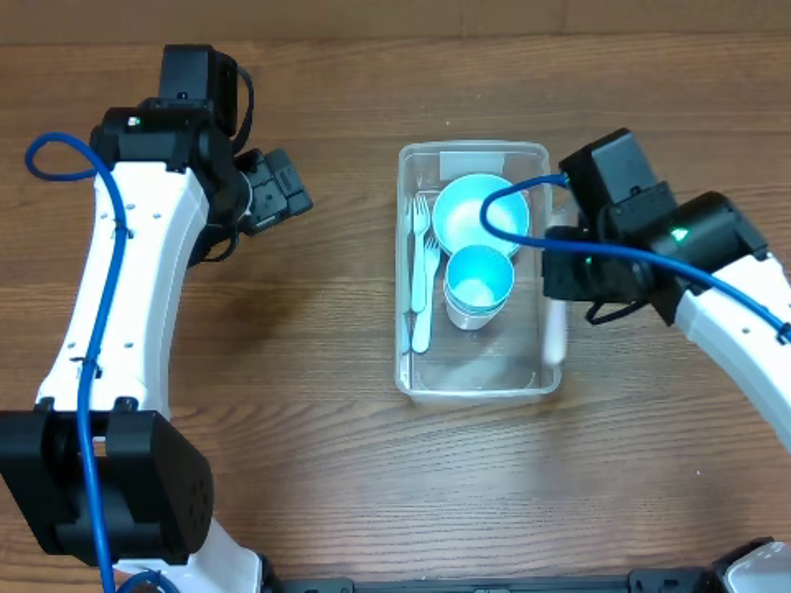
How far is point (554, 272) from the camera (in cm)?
67.2
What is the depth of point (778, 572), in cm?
57.9
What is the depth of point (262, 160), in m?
0.710
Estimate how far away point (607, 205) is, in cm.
57.3
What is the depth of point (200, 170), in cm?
53.0
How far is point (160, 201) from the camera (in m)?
0.495
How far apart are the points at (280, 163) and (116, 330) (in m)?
0.327
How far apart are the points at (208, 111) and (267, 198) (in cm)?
16.3
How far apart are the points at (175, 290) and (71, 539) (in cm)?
16.5
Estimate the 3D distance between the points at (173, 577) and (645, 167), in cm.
45.4
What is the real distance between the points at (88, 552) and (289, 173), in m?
0.389
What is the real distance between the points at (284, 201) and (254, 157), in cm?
5.2
